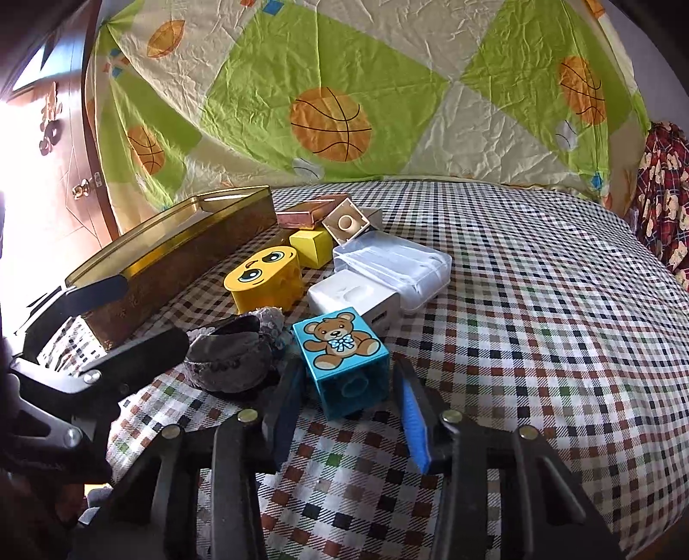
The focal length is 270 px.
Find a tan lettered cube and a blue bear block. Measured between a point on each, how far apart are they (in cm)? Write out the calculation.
Tan lettered cube: pixel (347, 222), depth ≈ 21.4 cm
Blue bear block: pixel (342, 360), depth ≈ 10.1 cm
Offset across the image ≈ 8.6 cm
Depth offset = 21.4 − 10.1 = 11.3 cm
Total distance = √(offset across the image² + depth offset²) = √(8.6² + 11.3²) = 14.2 cm
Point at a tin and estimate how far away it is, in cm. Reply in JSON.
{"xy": [181, 241], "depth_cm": 21.5}
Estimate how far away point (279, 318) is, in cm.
14.0
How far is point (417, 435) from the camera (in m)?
0.075
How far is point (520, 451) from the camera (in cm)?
5.4
